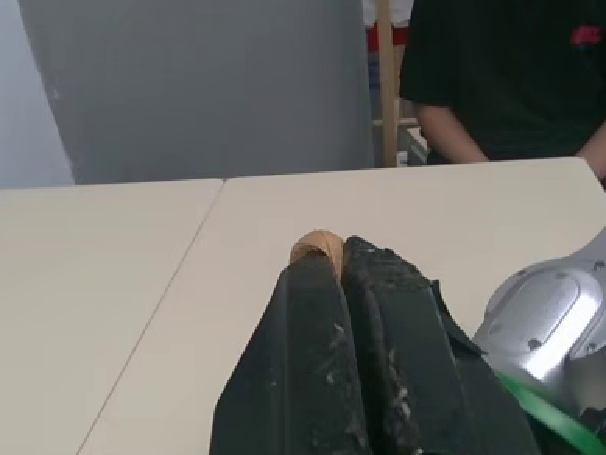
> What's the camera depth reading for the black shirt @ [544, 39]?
93.0 cm.
